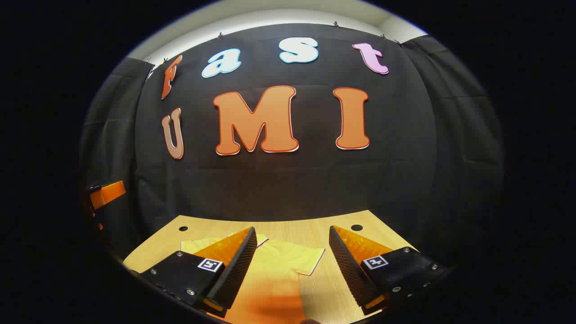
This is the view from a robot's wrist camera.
the point at x=243, y=146 depth (from camera) (centimetres) = 55.3
farther item, the point at x=221, y=79 vs the point at x=387, y=150 = point at x=387, y=150
far object the point at x=264, y=205 vs the point at x=254, y=260 = point at x=264, y=205
Distance (the point at x=264, y=205, the point at x=387, y=150) (centimetres) = 63.7
